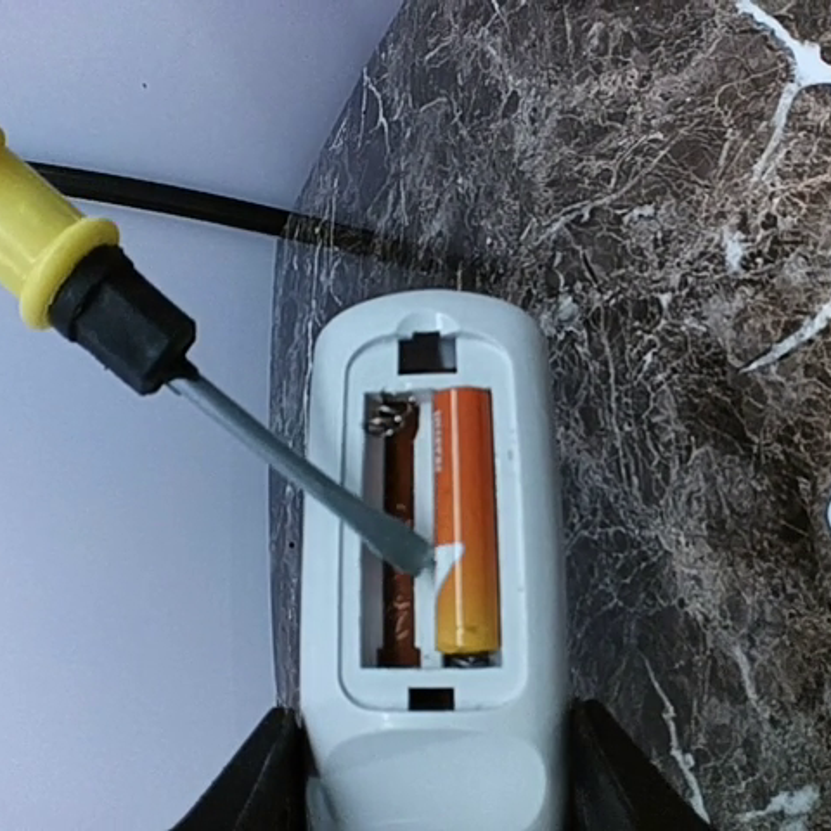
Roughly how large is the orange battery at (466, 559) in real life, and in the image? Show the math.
Real size ~ 4.2 cm
Endpoints: (464, 388), (468, 656)
Size in pixels = sqrt((468 - 464)**2 + (656 - 388)**2) = 268 px
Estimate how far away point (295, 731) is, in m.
0.09
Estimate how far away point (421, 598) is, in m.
0.09
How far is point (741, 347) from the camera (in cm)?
15.8
